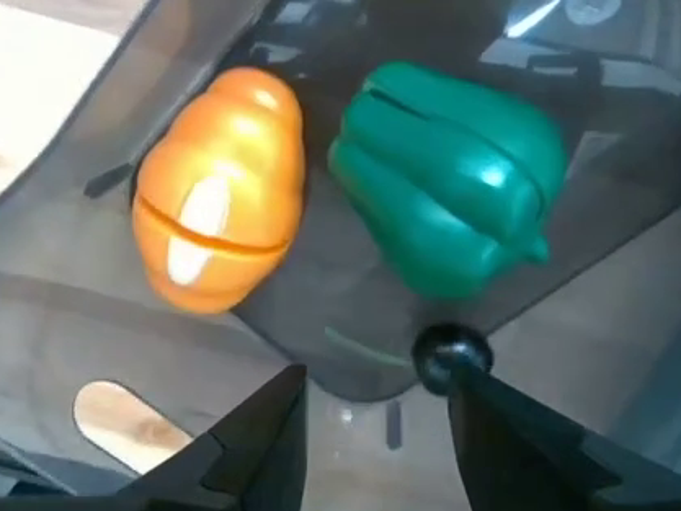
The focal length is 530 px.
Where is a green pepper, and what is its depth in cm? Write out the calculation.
Location: (446, 154)
Edges: (331, 153), (545, 219)
Apparent span = sqrt((545 - 331)**2 + (219 - 153)**2) = 224 px
Real span ~ 5.2 cm
Distance = focal length * real span / apparent span = 530 * 5.2 / 224 = 12.3 cm
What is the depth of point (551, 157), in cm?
11.5
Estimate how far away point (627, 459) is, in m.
0.07
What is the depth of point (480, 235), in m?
0.12
